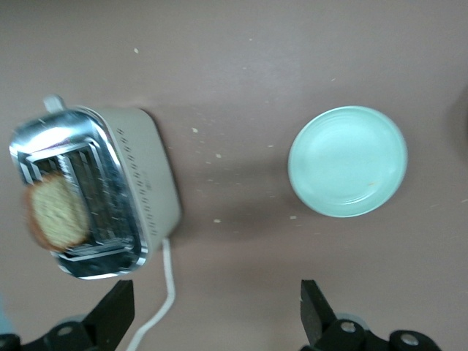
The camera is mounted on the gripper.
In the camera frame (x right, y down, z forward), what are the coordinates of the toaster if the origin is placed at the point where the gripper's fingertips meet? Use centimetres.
-16.1, -10.0, 20.8

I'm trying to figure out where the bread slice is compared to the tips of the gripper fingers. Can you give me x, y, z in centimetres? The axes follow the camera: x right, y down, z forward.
-23.1, -1.2, 21.6

